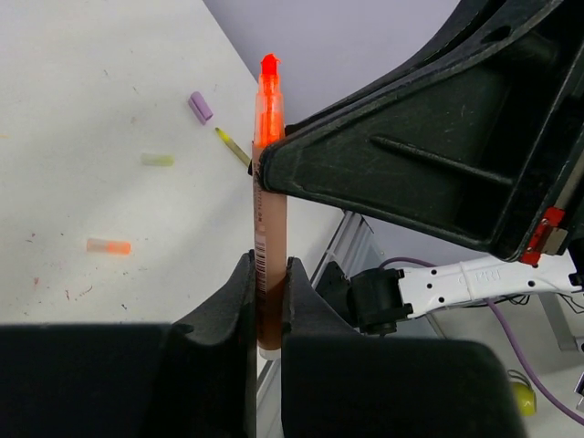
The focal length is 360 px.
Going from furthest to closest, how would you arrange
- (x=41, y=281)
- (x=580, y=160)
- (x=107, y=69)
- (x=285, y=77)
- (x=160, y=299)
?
(x=285, y=77) → (x=107, y=69) → (x=160, y=299) → (x=41, y=281) → (x=580, y=160)

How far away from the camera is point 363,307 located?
1.585 ft

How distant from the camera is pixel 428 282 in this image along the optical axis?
0.459 m

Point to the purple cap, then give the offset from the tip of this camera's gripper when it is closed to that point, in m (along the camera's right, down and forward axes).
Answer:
(200,107), offset (-0.123, -0.180, 0.357)

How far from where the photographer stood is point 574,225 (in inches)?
4.34

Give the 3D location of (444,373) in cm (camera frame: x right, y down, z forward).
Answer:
(1.4, 1.4, 3.3)

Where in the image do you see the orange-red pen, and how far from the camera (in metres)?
[271,214], 0.113 metres

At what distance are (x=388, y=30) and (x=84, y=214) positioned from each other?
0.530 metres

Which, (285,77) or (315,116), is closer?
(315,116)

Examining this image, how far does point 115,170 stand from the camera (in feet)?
1.289

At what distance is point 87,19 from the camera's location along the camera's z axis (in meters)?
0.430

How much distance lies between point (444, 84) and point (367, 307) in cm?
40.5

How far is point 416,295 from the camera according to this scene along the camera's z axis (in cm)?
45.9

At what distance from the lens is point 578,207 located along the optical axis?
10.8cm

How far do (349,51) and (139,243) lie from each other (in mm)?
479

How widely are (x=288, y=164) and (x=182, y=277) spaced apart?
340 mm

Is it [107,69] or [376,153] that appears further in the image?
[107,69]

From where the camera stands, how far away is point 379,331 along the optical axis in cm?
47.2

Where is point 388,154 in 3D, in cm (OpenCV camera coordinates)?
(3.1, -2.1, 11.3)
